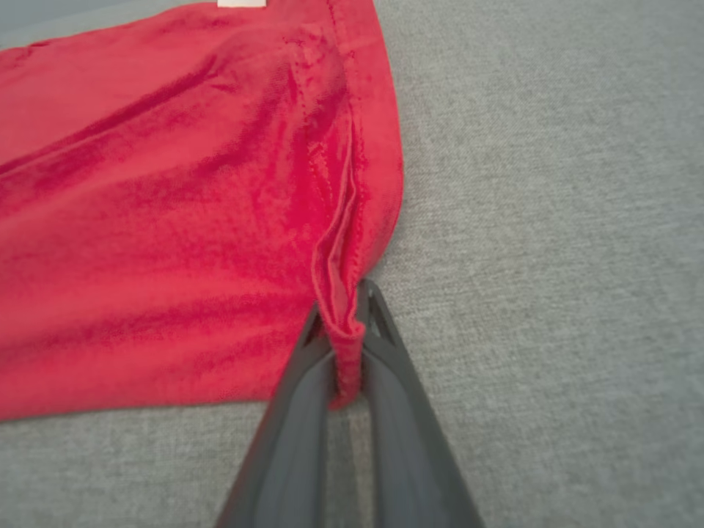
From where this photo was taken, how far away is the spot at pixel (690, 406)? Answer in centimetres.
8.6

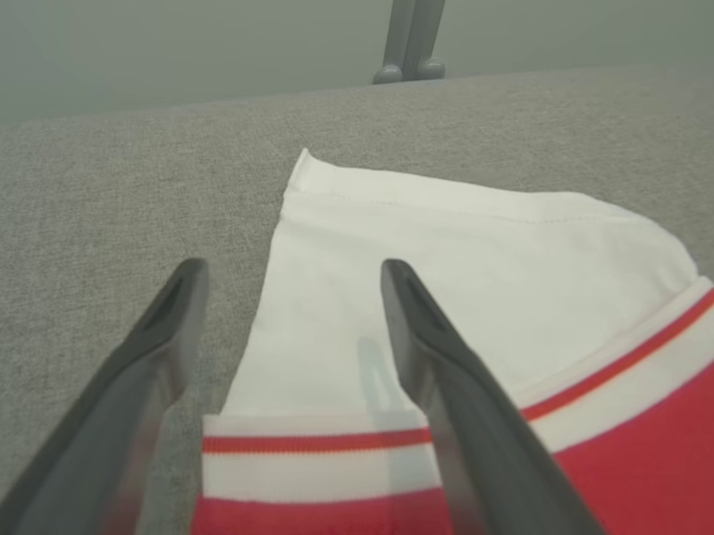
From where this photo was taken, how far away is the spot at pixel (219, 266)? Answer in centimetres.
14.7

